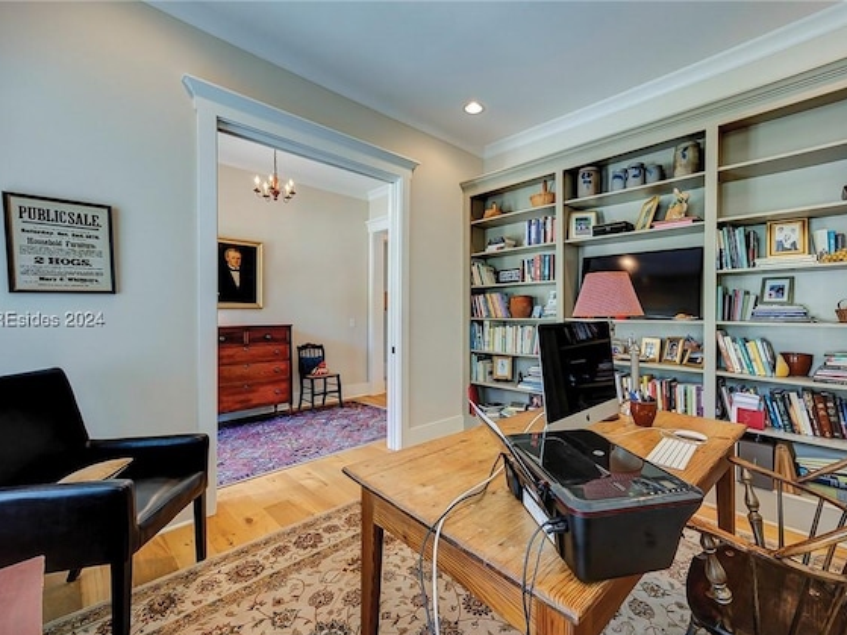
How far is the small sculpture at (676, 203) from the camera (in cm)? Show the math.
Opposite edges: (678, 189), (667, 221)
Physical size ≈ 22.2 cm
Size in pixels = √((678 - 667)² + (221 - 189)²) = 34 px
Focal length ≈ 390 px
Distance from the camera = focal length · physical size / size in pixels = 390 · 22.2 / 34 = 254.6 cm
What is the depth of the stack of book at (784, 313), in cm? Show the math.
Opposite edges: (750, 313), (810, 314)
Physical size ≈ 32.7 cm
Size in pixels = √((810 - 750)² + (314 - 313)²) = 60 px
Distance from the camera = focal length · physical size / size in pixels = 390 · 32.7 / 60 = 212.6 cm
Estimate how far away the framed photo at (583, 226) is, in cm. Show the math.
Opposite edges: (568, 222), (598, 222)
Physical size ≈ 22.6 cm
Size in pixels = 598 - 568 = 30 px
Distance from the camera = focal length · physical size / size in pixels = 390 · 22.6 / 30 = 293.8 cm
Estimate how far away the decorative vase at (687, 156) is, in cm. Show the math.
Opposite edges: (688, 141), (687, 175)
Physical size ≈ 21.6 cm
Size in pixels = √((688 - 687)² + (175 - 141)²) = 34 px
Distance from the camera = focal length · physical size / size in pixels = 390 · 21.6 / 34 = 247.8 cm
